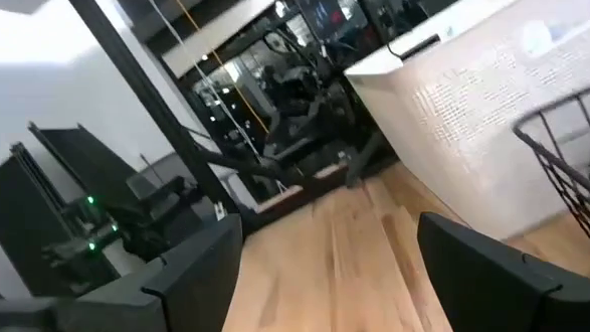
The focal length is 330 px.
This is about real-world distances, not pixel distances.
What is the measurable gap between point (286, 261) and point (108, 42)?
575 millimetres

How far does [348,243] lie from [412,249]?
12.2 centimetres

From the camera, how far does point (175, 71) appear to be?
375.3 cm

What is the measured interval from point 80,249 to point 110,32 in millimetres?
464

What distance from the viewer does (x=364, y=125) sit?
71.2 cm

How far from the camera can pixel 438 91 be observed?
0.282 metres

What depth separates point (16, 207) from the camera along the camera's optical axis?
1.947 metres

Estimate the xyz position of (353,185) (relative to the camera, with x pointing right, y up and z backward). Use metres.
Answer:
(0.130, -0.044, -0.722)

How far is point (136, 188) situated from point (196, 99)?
1.494 m

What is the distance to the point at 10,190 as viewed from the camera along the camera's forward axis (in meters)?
1.951

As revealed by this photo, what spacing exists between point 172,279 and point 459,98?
29.0cm

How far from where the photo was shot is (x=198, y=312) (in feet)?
0.237

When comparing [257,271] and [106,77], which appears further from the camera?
[106,77]

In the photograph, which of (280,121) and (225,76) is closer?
(280,121)

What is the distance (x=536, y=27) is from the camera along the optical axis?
0.265 m

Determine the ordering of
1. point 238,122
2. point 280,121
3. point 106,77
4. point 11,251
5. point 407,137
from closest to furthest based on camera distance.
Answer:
point 407,137 < point 280,121 < point 11,251 < point 106,77 < point 238,122

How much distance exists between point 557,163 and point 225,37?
148.66 inches

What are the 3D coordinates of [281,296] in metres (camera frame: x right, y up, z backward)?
(-0.019, -0.198, -0.493)

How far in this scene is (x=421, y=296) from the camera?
341mm

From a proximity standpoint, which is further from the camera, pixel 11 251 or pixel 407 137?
pixel 11 251

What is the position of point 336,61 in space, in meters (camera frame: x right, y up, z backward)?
(0.085, 0.213, -0.670)

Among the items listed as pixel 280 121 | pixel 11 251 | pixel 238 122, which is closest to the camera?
pixel 280 121

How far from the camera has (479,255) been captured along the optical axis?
0.074m
